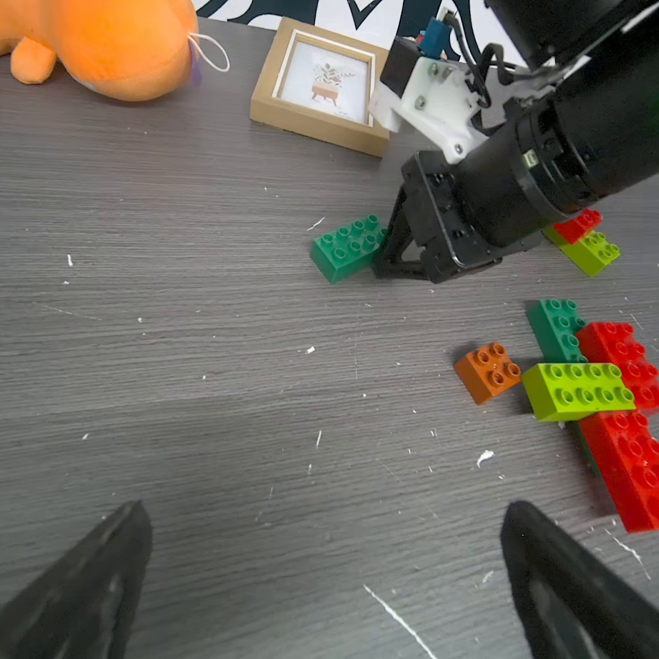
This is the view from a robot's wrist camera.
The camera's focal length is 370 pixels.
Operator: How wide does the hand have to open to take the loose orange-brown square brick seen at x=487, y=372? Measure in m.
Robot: Looks like 0.038 m.
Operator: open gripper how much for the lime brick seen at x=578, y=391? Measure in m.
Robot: Best guess: 0.036 m.
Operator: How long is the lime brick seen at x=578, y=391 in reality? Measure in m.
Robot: About 0.067 m, I think.
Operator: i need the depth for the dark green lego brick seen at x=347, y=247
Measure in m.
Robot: Maybe 0.291 m.
